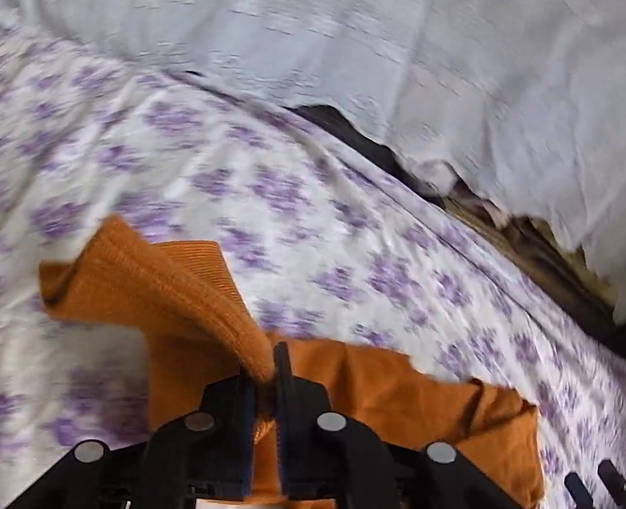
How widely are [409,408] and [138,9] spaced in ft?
2.15

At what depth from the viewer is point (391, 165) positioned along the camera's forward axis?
580 millimetres

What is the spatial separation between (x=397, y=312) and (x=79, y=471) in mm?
346

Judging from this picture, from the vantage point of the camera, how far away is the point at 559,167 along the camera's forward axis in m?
0.50

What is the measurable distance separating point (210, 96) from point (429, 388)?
45.0cm

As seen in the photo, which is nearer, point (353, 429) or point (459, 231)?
point (353, 429)

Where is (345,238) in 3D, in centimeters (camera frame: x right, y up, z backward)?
(3.6, 1.8, -39.0)

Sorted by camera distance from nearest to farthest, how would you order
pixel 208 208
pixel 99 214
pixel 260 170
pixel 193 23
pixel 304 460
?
pixel 304 460 → pixel 99 214 → pixel 208 208 → pixel 260 170 → pixel 193 23

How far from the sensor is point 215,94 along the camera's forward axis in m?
0.47

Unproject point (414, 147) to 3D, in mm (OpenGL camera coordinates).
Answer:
(174, 178, -557)

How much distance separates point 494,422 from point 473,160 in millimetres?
415

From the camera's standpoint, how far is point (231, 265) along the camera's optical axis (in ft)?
0.93

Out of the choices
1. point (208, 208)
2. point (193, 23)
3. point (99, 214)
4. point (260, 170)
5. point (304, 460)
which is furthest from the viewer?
point (193, 23)

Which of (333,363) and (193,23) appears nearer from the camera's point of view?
(333,363)

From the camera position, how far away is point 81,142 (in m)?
0.28

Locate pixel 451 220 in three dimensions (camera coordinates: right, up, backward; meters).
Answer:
(0.209, 0.051, -0.497)

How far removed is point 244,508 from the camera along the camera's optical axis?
0.17m

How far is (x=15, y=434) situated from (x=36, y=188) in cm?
20.3

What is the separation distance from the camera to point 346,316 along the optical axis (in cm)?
32.4

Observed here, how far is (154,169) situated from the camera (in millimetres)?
304

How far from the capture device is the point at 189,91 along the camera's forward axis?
424 mm

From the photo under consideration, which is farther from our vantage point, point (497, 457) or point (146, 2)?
point (146, 2)

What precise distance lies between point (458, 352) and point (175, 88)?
19.04 inches
